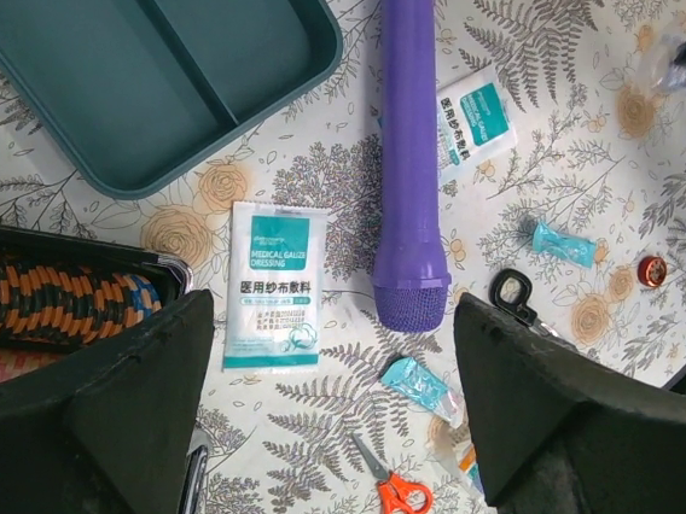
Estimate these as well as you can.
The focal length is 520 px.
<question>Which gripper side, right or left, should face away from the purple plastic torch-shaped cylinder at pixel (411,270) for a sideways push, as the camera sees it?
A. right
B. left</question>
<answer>B</answer>
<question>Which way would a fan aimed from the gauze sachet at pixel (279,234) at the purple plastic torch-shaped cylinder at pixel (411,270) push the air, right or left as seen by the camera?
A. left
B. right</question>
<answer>B</answer>
